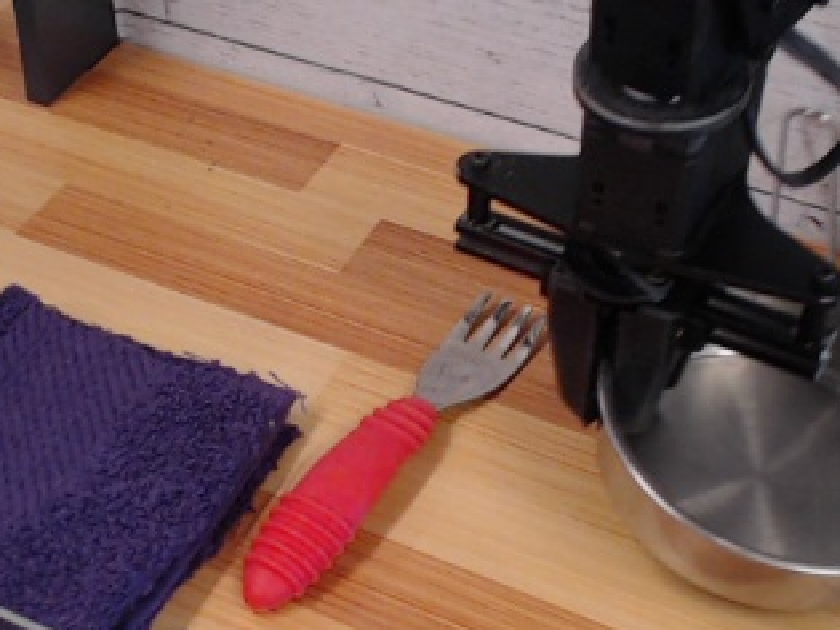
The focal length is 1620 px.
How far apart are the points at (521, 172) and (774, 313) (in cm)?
7.4
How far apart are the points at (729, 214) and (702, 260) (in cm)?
1.9
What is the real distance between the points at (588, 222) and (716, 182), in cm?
3.2
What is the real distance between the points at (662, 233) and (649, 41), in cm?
5.3
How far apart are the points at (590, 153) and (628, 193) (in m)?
0.013
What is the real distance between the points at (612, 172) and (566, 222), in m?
0.024
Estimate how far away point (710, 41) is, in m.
0.352
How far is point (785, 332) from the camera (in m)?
0.402
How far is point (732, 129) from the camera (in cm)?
39.1
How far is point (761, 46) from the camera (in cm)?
35.6
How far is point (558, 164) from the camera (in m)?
0.424
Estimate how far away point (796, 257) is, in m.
0.394
